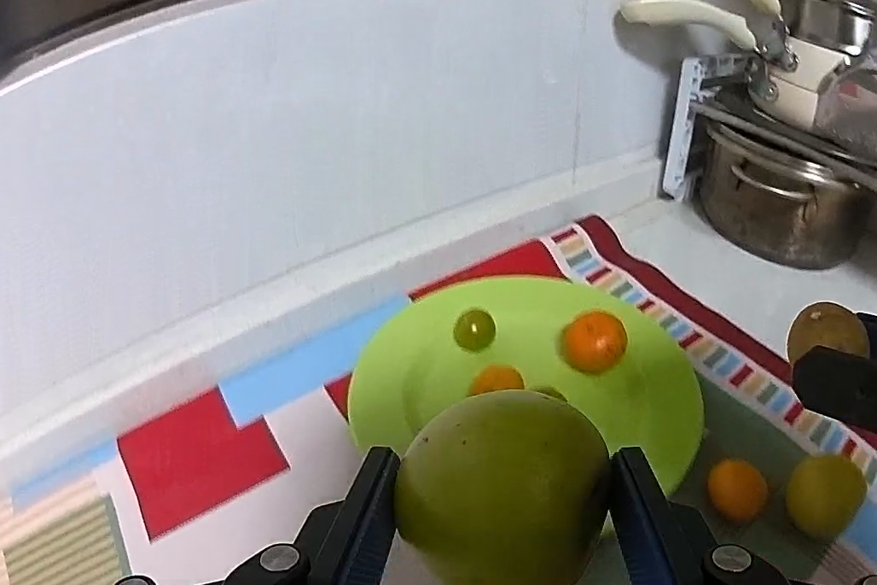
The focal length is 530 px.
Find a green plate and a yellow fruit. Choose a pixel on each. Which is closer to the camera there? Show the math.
Green plate: pixel (413, 371), depth ≈ 34.3 cm
Yellow fruit: pixel (825, 490), depth ≈ 23.4 cm
Depths: 23.4 < 34.3
Closer: yellow fruit
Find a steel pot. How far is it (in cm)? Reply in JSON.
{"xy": [782, 216], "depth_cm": 43.8}
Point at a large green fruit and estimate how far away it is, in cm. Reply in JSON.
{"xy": [502, 478], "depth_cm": 9.3}
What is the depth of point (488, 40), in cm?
34.5
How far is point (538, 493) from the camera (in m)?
0.092
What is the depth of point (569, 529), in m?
0.093
